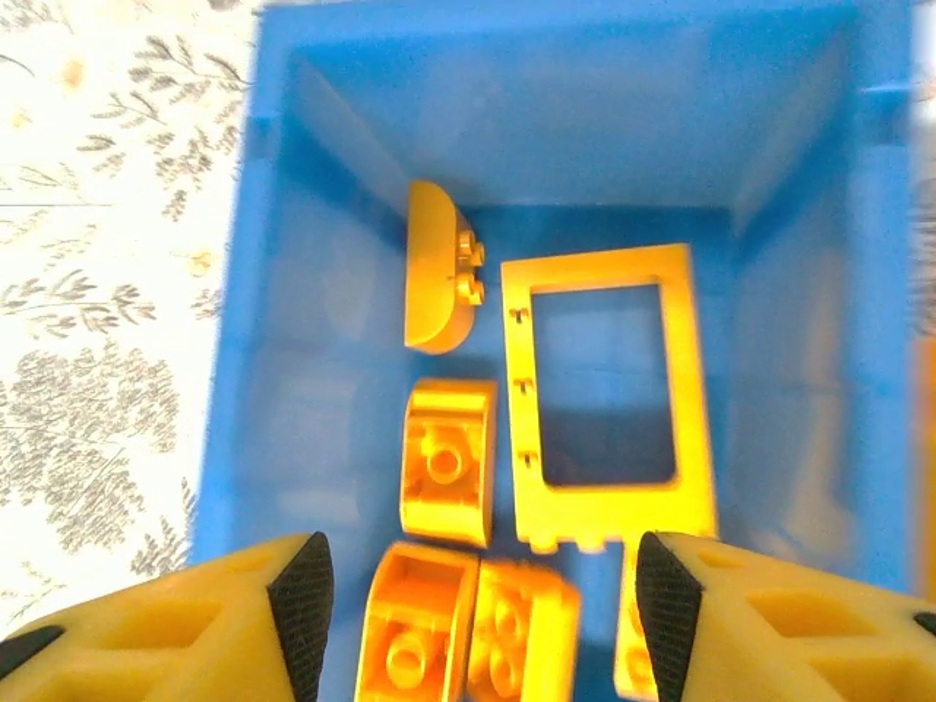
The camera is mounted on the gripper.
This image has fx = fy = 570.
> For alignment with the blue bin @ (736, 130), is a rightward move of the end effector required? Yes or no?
Yes.
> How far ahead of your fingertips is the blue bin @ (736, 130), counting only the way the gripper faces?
10.9 cm.
